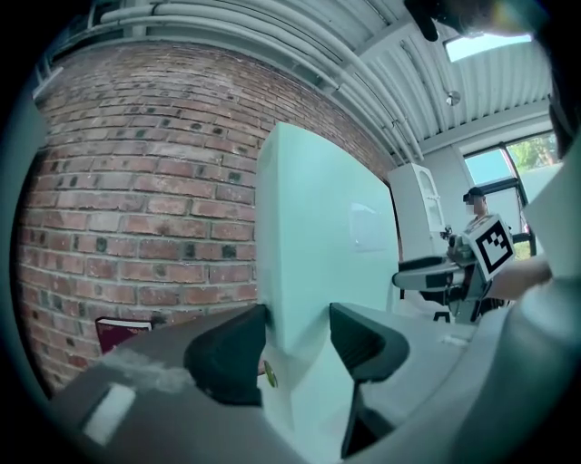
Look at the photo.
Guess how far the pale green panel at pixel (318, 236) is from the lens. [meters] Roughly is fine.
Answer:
0.10 m.
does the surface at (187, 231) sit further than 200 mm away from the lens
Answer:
Yep.
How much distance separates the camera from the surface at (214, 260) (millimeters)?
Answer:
331 mm.
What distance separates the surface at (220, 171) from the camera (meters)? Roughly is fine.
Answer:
0.37 m.
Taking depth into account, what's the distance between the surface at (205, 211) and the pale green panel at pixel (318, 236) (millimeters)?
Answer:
357 mm.
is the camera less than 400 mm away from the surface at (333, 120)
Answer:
Nope.
